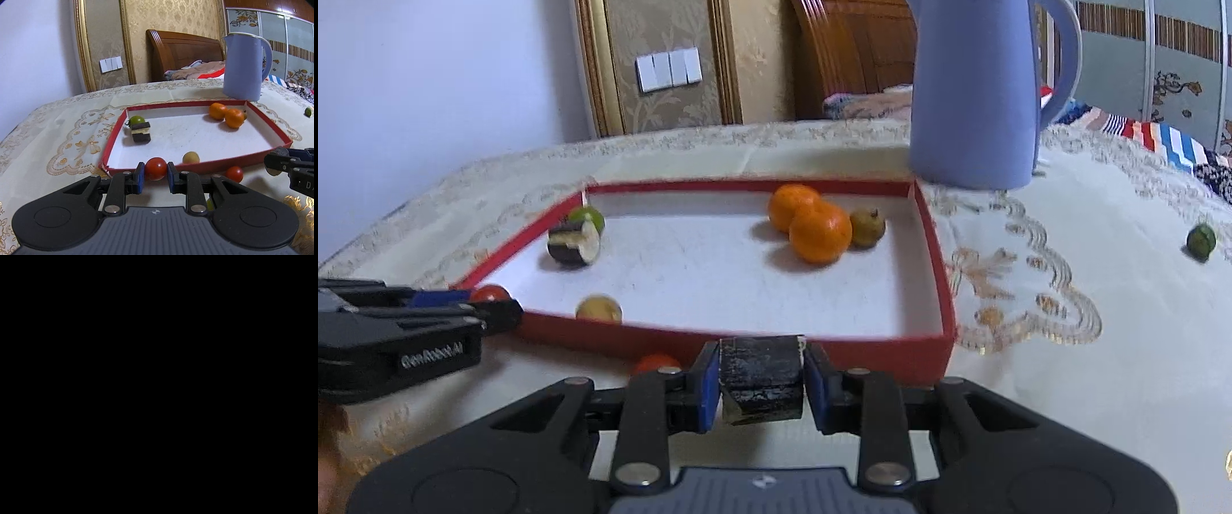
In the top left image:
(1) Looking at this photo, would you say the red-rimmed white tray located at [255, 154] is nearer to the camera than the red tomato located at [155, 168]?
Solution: No
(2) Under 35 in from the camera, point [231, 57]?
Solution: Yes
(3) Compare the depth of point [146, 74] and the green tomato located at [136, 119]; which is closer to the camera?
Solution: The green tomato located at [136, 119]
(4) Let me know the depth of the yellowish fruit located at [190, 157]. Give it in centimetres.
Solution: 20.1 cm
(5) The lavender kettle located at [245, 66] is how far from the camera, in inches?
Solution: 15.0 in
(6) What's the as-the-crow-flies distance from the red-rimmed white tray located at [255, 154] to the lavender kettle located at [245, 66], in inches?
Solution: 13.8 in
